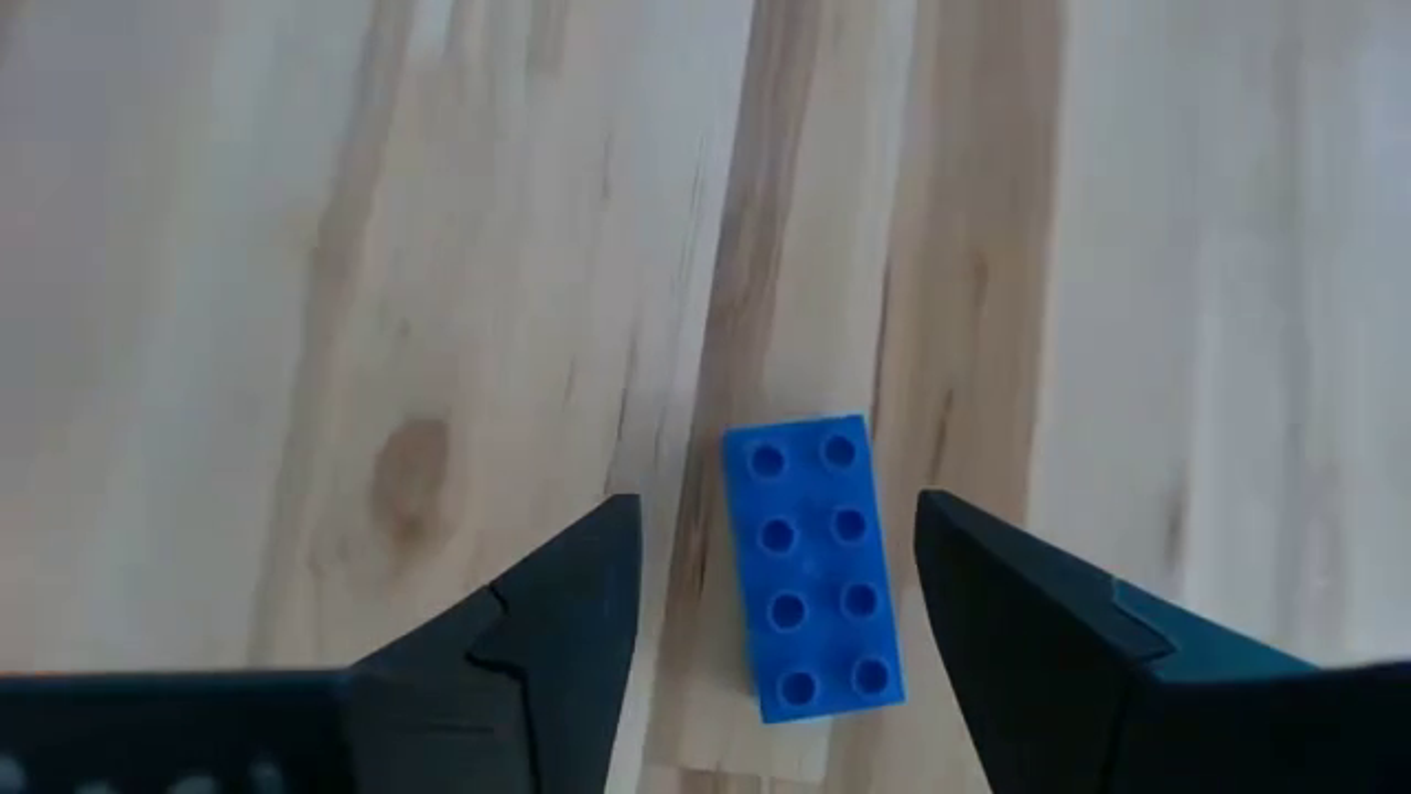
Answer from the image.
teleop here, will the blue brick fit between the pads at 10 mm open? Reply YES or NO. NO
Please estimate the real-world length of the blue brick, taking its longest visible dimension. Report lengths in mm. 65 mm, roughly.
